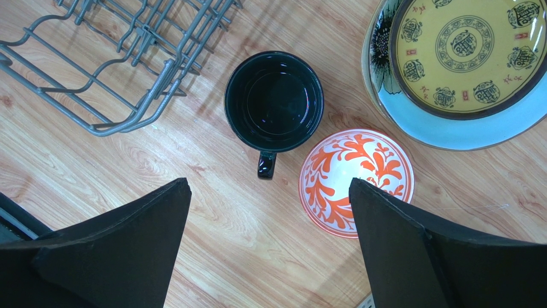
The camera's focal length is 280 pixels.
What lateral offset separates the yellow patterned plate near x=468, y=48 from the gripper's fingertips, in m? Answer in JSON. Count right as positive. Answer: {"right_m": 0.201}
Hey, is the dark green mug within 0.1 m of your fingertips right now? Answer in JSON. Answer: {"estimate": false}
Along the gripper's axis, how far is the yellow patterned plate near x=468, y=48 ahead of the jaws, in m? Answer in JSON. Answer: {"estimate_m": 0.176}
